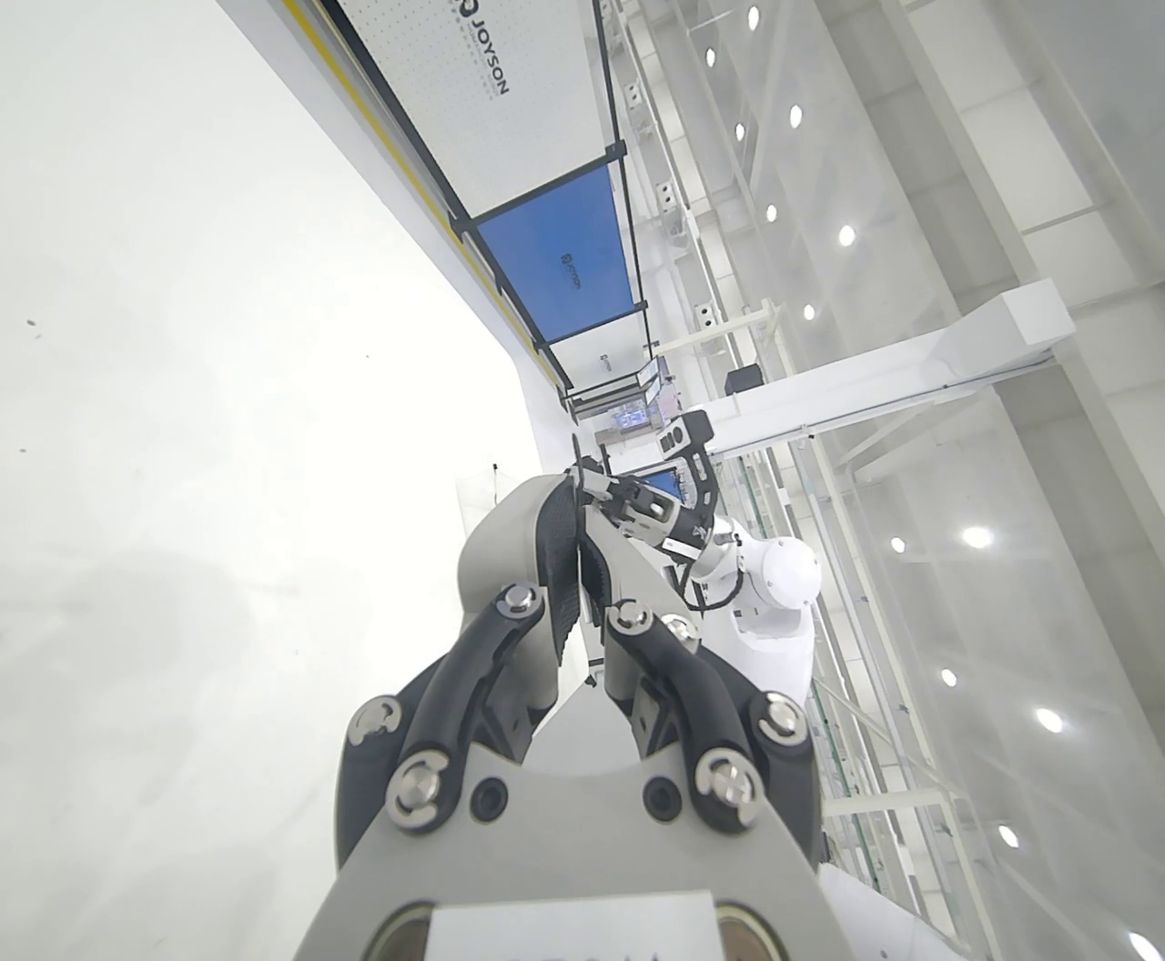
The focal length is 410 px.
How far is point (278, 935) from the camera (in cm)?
16.3
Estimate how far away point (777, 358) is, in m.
4.405
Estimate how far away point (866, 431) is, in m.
3.766
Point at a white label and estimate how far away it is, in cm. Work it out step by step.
Pixel: (641, 925)
Edge pixels: (430, 925), (715, 925)
Span in pixels = 715 - 430 = 285 px
Physical span ~ 3.3 cm
Distance from the camera = focal length * physical span / span in pixels = 410 * 3.3 / 285 = 4.7 cm
